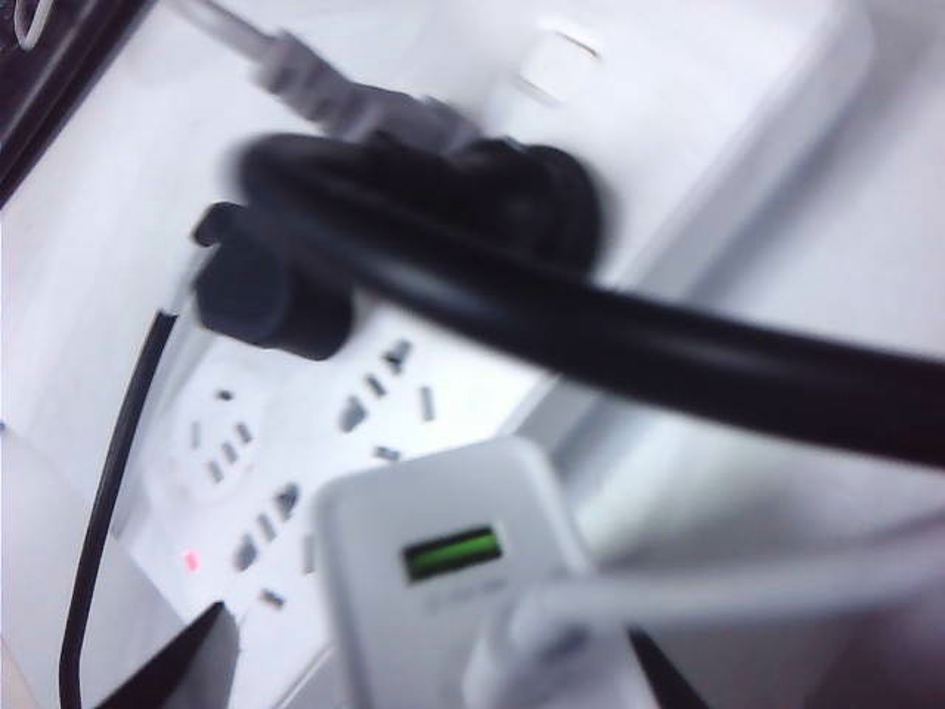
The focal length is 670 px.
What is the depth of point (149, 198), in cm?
29.3
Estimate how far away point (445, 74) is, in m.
0.158
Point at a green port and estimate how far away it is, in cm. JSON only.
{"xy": [454, 553], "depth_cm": 8.7}
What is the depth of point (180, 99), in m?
0.300
